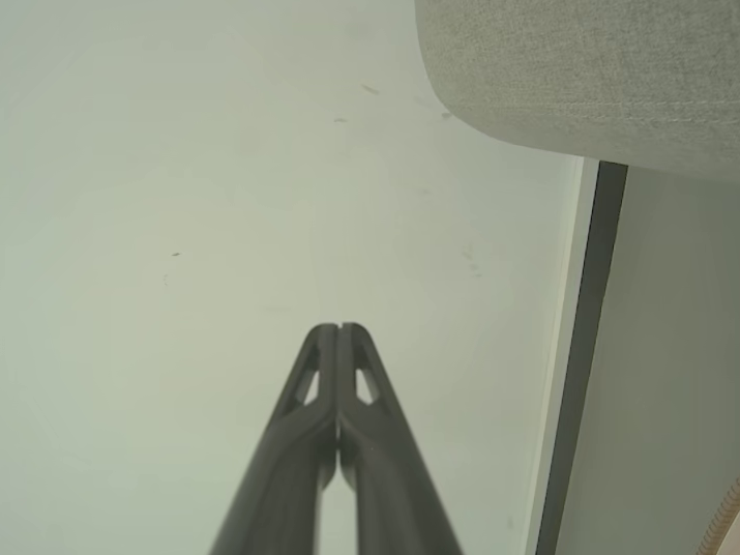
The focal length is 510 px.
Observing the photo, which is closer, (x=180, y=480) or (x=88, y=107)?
(x=88, y=107)

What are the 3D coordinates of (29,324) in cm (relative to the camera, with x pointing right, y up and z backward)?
(-44.1, -6.0, -63.5)

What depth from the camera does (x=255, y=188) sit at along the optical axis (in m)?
0.620

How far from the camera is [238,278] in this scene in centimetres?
65.6

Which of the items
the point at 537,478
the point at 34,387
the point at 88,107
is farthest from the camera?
the point at 537,478

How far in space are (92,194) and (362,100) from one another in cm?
33.8

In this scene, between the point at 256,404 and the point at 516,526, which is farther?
the point at 516,526

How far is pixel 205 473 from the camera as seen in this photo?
75.7 cm

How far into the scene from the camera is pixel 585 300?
0.712 meters

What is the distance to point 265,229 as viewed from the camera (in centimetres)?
63.8

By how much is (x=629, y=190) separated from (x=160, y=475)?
0.801 metres

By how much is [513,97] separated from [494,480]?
0.684 m

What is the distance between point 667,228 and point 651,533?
1.361 feet

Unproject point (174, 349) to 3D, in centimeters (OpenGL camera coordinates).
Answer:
(-26.7, -9.8, -68.1)

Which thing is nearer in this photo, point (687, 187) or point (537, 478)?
point (687, 187)

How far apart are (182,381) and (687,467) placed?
0.672m

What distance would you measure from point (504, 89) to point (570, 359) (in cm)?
52.1

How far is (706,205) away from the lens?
1.868ft

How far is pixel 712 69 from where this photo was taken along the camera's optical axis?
16.9cm

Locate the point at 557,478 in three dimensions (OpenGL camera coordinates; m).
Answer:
(0.322, -0.341, -0.824)

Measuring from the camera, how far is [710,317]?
0.565 metres

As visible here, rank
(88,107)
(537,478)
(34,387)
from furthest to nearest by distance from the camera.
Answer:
(537,478), (34,387), (88,107)

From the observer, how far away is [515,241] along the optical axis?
676 millimetres
